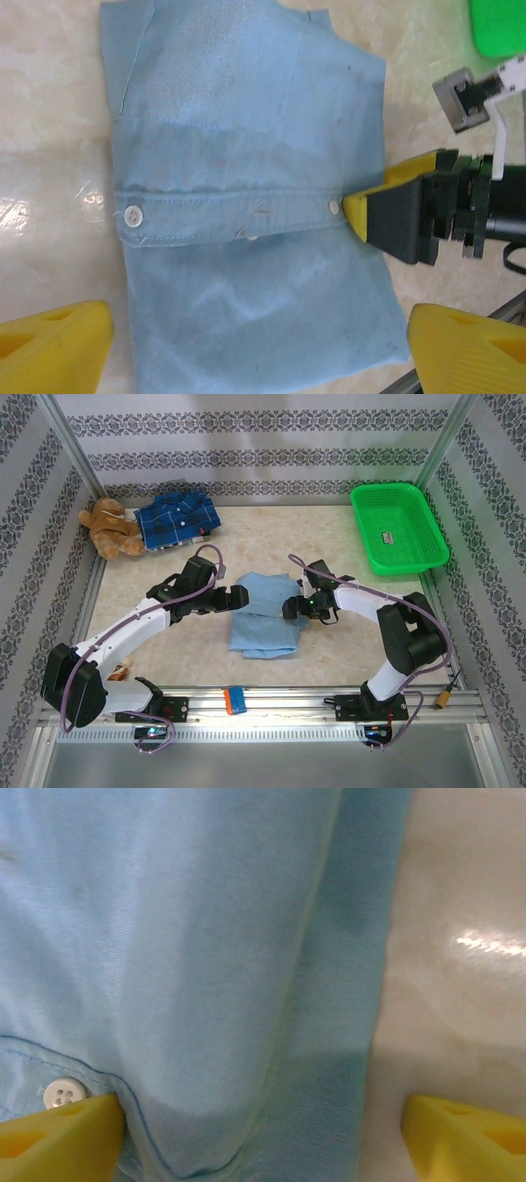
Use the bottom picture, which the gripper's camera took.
The end effector points straight at the shirt @ <206, 952> after shifting 1.3 cm left and 4.9 cm up.
